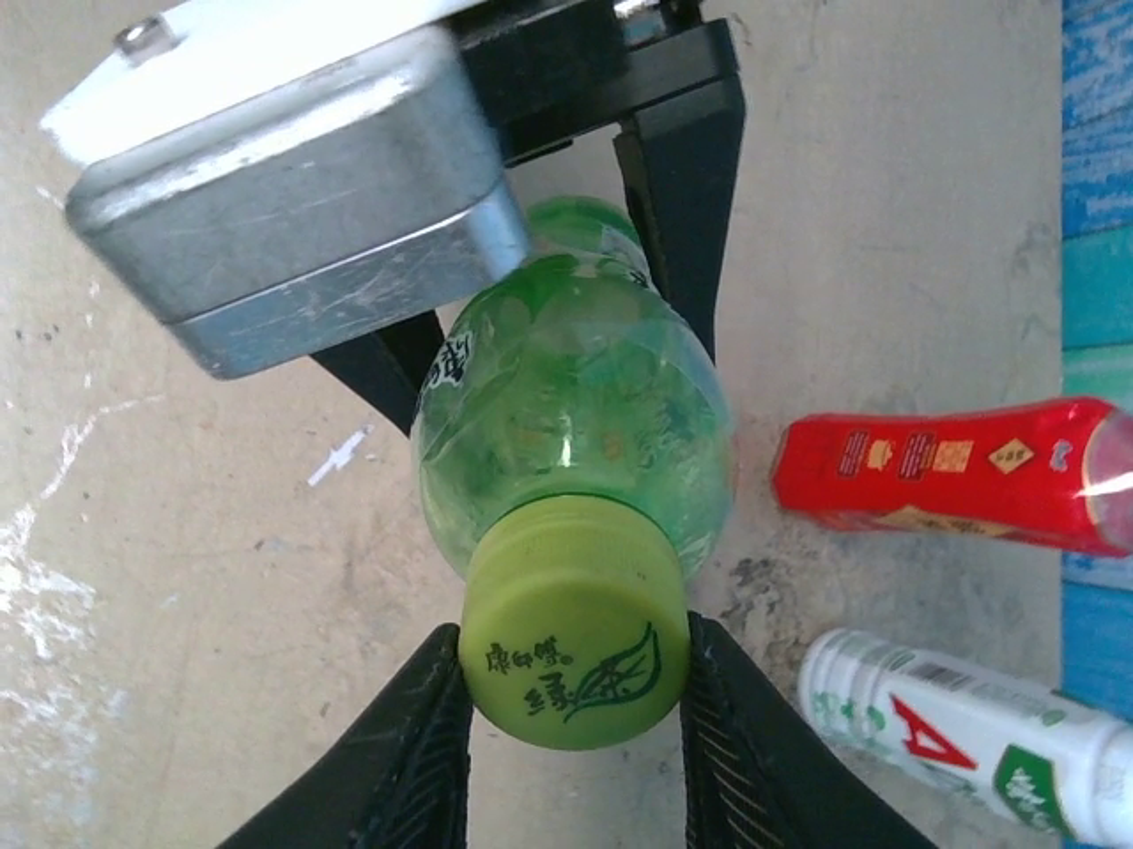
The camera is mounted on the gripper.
### Is the yellow-green cap seen at 576,646 too wide for fingers limited to a 1 cm opening? Format: JSON
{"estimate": true}

### Considering the location of the yellow-green cap seen at 576,646, what displacement along the camera's left/right, up/down and forward/back would the green bottle seen at 585,427 need to reach it? Give it in centimeters. Round it. Use signs: + is right and up and forward. Format: JSON
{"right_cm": 0, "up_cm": -3, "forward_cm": -2}

